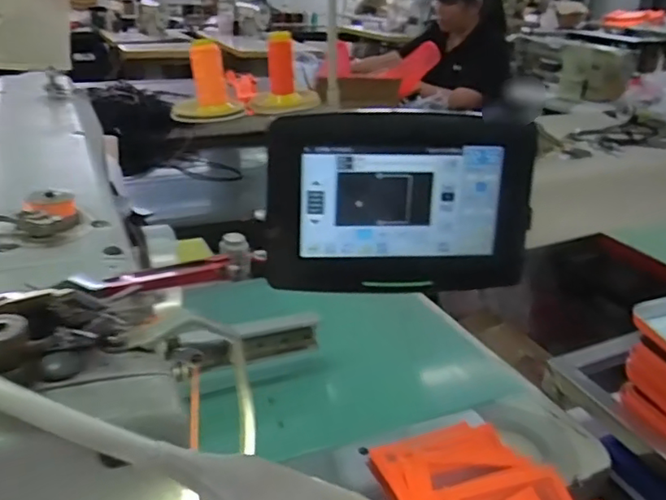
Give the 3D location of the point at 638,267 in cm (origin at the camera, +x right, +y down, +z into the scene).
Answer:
(60.2, 3.3, 120.2)

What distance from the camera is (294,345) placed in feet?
2.021

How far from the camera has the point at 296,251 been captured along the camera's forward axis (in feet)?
1.460

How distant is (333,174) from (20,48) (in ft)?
6.707

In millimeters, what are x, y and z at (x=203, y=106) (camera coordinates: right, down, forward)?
(-207, -230, 913)

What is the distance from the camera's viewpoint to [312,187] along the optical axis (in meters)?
0.435

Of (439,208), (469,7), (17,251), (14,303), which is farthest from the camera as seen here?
(469,7)

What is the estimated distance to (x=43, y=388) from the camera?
19.4 centimetres

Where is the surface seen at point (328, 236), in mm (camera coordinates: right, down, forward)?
(-3, -11, 447)

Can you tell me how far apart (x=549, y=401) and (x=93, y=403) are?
69.0 centimetres

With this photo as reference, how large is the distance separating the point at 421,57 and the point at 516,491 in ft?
3.932

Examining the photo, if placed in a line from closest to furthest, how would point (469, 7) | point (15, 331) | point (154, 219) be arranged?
point (15, 331), point (154, 219), point (469, 7)

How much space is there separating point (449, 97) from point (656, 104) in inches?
29.02

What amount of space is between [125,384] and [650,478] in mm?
676

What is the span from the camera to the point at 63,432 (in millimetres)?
176

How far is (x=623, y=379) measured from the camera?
744 mm

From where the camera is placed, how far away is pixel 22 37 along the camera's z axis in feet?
6.536

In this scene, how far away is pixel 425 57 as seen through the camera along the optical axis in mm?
1450

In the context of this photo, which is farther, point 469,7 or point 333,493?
point 469,7

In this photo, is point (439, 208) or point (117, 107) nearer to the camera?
point (439, 208)

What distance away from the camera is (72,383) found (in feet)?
0.656

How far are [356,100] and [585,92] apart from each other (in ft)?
4.282
